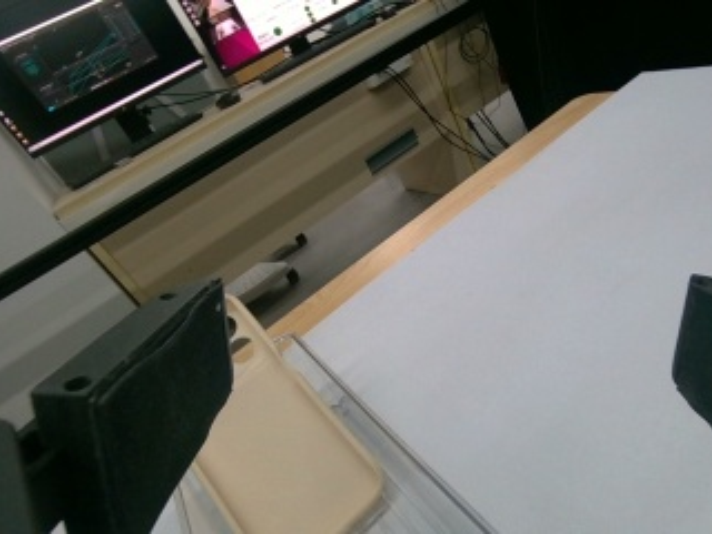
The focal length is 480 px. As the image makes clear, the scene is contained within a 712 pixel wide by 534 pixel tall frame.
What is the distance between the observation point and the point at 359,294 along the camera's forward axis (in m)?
0.476

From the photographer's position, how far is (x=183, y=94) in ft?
6.397

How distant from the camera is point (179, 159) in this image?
132.1 cm

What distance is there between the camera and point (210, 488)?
0.928 ft

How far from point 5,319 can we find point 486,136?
158.4 centimetres

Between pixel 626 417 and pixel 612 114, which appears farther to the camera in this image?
pixel 612 114

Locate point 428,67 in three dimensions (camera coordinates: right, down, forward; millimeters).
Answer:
(247, -673, 1611)

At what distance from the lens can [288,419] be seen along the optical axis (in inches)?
11.71

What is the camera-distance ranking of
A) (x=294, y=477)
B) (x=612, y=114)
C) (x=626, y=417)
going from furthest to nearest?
(x=612, y=114)
(x=294, y=477)
(x=626, y=417)

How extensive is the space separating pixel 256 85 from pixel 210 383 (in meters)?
1.657

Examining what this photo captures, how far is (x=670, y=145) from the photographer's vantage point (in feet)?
1.392

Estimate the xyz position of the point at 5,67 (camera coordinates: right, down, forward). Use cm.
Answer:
(-100.4, -57.4, 147.8)

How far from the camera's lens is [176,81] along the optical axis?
5.460ft

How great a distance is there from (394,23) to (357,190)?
53.6 cm

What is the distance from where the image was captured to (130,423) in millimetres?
67

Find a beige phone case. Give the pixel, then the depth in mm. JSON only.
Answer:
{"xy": [283, 457], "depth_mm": 289}

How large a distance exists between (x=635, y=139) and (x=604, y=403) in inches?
12.82
